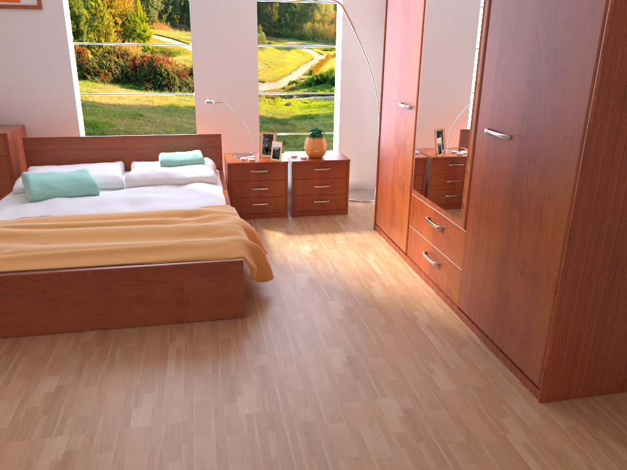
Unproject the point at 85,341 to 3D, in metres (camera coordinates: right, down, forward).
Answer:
(-0.99, 0.46, 2.36)

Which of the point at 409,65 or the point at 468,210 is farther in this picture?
the point at 409,65

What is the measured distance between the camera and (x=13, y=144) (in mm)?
3866

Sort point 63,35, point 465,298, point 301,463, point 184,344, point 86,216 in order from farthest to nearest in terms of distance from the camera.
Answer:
point 63,35 > point 86,216 > point 465,298 > point 184,344 > point 301,463

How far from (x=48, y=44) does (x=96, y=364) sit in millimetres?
2843

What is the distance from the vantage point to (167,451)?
173cm

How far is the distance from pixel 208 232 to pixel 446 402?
1402mm

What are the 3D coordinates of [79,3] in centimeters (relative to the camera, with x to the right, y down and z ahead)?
(-245, -243, 570)

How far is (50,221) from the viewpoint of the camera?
284 cm

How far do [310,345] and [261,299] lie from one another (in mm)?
505

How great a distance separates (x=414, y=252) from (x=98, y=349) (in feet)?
5.77

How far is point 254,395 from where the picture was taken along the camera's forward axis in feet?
6.61

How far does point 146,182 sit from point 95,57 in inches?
120

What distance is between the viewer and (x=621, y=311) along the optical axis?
1926 millimetres

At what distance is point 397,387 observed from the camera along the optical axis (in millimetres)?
2078

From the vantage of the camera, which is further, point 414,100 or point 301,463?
point 414,100

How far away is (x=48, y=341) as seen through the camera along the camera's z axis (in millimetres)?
2355

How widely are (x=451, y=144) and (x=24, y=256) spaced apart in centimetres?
201

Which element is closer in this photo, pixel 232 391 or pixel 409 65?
pixel 232 391

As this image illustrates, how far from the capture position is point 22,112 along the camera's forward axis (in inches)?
162

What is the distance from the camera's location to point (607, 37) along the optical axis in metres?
1.57

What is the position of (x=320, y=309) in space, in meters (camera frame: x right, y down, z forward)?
(0.03, 0.37, 2.67)

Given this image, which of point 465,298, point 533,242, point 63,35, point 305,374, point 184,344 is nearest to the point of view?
point 533,242
